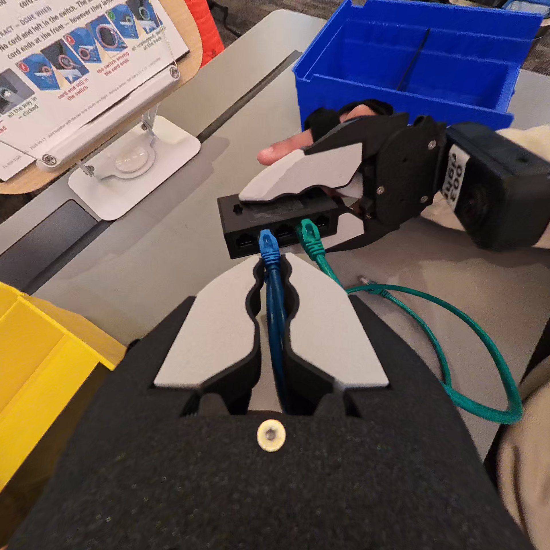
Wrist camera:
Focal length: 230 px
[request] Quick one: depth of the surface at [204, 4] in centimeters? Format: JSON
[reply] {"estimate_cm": 136.8}
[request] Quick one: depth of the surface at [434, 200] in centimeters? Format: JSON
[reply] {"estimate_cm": 25.4}
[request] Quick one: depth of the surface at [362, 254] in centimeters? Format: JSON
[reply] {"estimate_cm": 32.4}
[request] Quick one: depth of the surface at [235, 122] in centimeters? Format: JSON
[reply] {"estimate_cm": 45.4}
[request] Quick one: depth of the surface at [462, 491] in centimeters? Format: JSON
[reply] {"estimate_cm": 4.4}
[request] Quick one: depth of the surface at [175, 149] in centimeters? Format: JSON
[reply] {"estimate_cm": 43.7}
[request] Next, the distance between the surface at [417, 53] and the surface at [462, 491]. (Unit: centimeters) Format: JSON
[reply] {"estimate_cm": 58.4}
